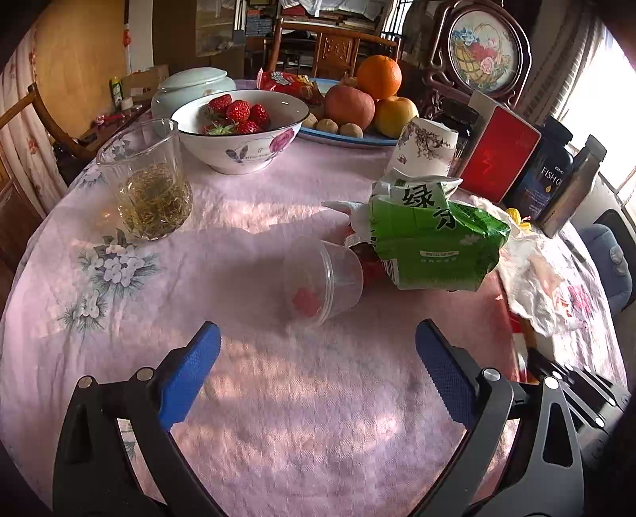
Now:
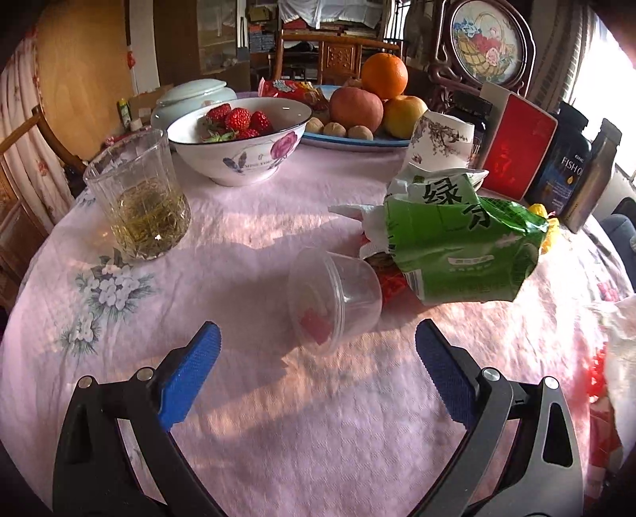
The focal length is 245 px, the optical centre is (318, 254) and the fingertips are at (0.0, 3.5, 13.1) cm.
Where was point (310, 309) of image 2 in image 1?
[303, 289]
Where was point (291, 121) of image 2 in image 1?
[289, 117]
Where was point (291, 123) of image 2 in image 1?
[290, 119]
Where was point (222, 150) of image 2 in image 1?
[226, 142]
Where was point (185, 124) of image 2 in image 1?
[187, 112]
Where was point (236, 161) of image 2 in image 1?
[238, 152]
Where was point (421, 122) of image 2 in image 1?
[409, 127]
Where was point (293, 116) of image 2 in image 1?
[291, 112]
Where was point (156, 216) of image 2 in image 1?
[163, 200]
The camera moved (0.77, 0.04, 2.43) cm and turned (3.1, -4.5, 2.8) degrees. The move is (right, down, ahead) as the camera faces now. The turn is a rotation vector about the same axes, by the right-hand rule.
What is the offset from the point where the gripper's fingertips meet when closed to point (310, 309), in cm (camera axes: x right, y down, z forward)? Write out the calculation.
Same point in image 1: (303, 289)
Lens distortion: small
Without the rotation = (303, 289) rotated by (-3.1, 4.5, -2.8) degrees = (324, 303)
Disparity in x = 324 - 310 = 14 px
Pixels from centre = 324 - 318 = 6 px
Depth = (focal length * move right - pixels from centre * move ahead) / disparity = (245 * 0.77 - 6 * 2.43) / 14 = (188.65 - 14.58) / 14 = 174.07 / 14 = 12.4 cm
Right of the camera = (x - centre x) * depth / focal length = (310 - 318) * 12.4 / 245 = -0.4 cm
Down from the camera = (y - centre y) * depth / focal length = (309 - 254) * 12.4 / 245 = 2.8 cm
From the fingertips = (right, down, depth) - fingertips = (-0.4, 2.8, 12.4) - (0.0, 3.5, 13.1) = (-0.4, -0.7, -0.7) cm
Between the fingers? yes
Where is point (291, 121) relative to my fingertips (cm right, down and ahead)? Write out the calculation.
Same point in image 1: (289, 117)
Lens distortion: too large to triangulate
Depth by eye ~ 24.2 cm
Right of the camera ~ -3.1 cm
Down from the camera ~ -14.7 cm
From the fingertips = (right, down, depth) - fingertips = (-3.1, -14.7, 24.2) - (0.0, 3.5, 13.1) = (-3.1, -18.2, 11.1) cm
Between the fingers? no
